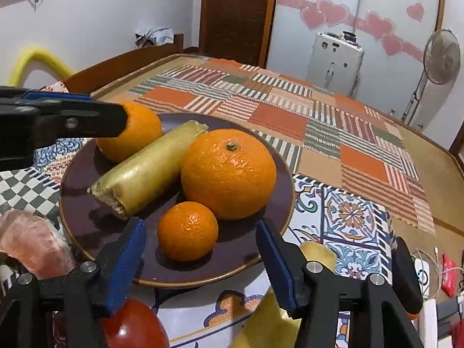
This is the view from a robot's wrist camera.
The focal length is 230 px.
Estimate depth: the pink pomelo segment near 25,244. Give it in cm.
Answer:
~11.7 cm
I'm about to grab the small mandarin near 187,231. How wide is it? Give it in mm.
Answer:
~36 mm
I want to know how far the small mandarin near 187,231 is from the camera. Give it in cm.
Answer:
~12.0 cm
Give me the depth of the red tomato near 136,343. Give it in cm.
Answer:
~7.3 cm
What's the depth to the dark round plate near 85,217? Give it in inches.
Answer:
~6.0 in
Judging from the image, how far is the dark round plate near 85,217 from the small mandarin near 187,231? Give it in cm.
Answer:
~8.5 cm
